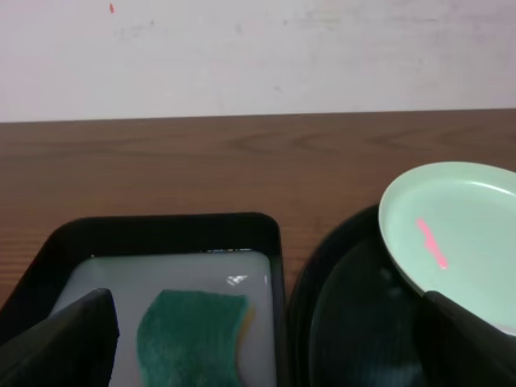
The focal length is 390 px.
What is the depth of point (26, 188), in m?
0.44
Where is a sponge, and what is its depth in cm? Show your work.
Position in the image: (194, 334)
Opposite edges: (137, 338), (237, 338)
Size in the image = 237 - 137 = 100 px
Real size ≈ 6.3 cm
Distance from the camera = focal length × real size / size in the image = 390 × 6.3 / 100 = 24.6 cm
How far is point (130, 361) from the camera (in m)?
0.25
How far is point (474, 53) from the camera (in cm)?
55.2
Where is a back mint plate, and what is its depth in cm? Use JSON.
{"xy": [505, 246], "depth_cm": 32.3}
